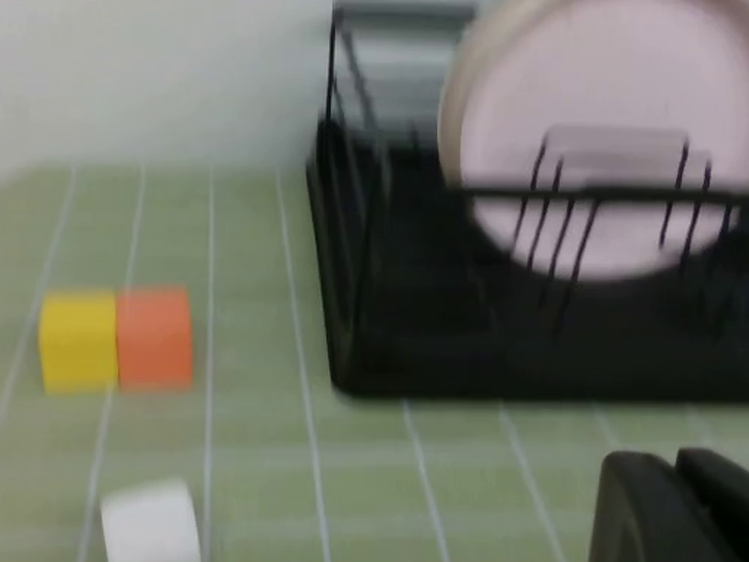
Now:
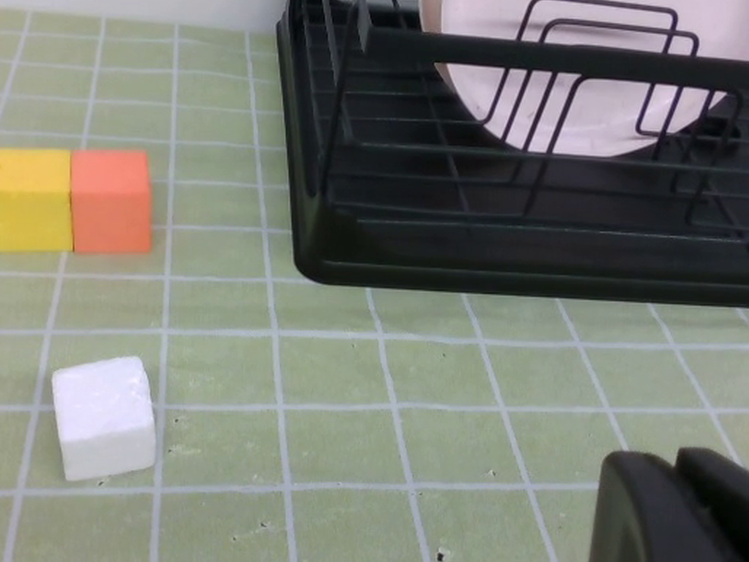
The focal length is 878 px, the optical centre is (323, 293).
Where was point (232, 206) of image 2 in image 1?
[269, 335]
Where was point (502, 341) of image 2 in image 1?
[540, 453]
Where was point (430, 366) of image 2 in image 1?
[470, 481]
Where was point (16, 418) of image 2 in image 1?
[67, 547]
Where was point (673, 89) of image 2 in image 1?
[691, 206]
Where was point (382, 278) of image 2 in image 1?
[417, 397]
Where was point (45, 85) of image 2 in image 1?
[91, 234]
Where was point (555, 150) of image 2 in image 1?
[581, 273]
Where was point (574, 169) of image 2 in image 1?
[599, 285]
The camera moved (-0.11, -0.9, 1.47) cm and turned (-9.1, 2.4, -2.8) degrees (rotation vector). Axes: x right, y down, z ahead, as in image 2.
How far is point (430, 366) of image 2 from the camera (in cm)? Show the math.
Same point in image 1: (470, 481)
Lens distortion: small
With the camera's turn undone = (470, 481) rotated by (9.1, -2.4, 2.8) degrees = (424, 344)
Shift in y = 344 - 366 = -22 px
Pixels from centre = 344 - 293 = 51 px
Depth = (focal length * move down - pixels from centre * move ahead) / shift = (878 * (-0.9) - 51 * 1.47) / (-22) = (-790.2 - 74.97) / (-22) = -865.17 / (-22) = 39.3 cm
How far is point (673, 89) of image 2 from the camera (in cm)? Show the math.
Same point in image 1: (691, 206)
Lens distortion: small
With the camera's turn undone = (691, 206) rotated by (9.1, -2.4, 2.8) degrees = (665, 82)
Shift in x = 665 - 673 = -8 px, too small to triangulate
Estimated depth ≈ 52.0 cm
